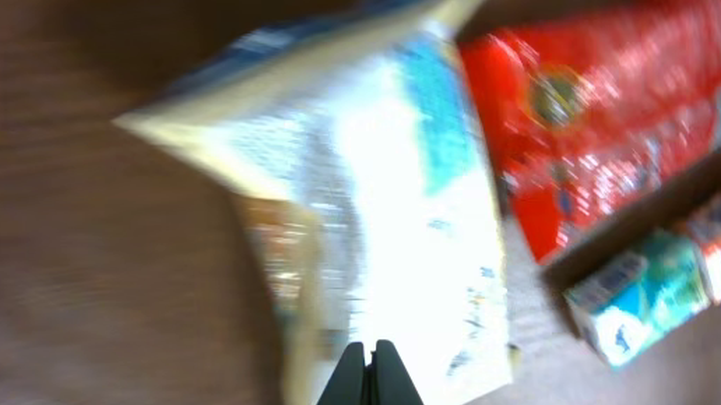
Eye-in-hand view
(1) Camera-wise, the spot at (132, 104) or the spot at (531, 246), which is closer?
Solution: spot at (132, 104)
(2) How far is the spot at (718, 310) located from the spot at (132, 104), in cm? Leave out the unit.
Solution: 38.8
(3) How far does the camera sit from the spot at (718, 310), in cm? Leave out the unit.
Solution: 31.1
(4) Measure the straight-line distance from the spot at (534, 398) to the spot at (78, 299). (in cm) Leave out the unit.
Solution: 27.1
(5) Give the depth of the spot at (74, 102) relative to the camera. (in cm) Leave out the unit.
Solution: 18.2
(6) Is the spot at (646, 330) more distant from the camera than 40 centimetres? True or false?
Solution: false
